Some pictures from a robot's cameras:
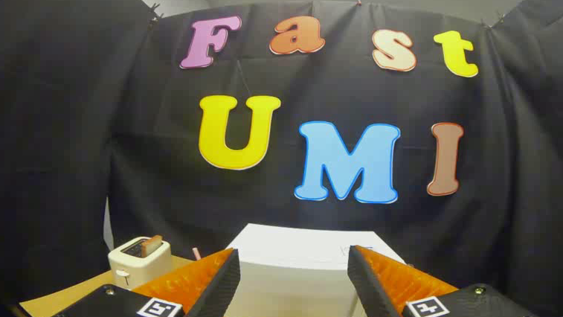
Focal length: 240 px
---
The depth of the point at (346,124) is 79 centimetres.
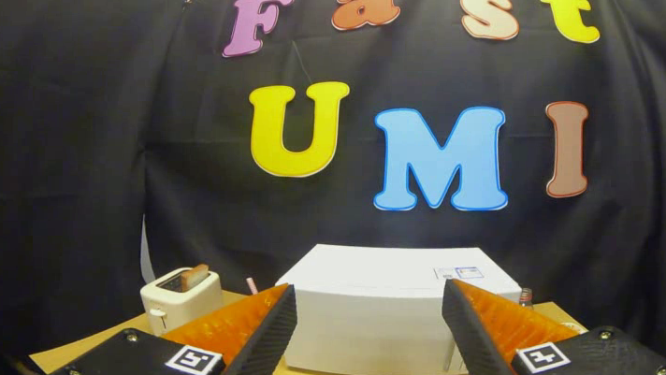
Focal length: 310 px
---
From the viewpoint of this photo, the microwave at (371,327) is 46 centimetres away.
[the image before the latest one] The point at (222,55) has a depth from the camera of 88 centimetres.
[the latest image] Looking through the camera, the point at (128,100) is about 87 centimetres away.
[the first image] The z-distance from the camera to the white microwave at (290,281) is 45 centimetres.
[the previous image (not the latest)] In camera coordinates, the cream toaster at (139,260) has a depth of 47 centimetres.
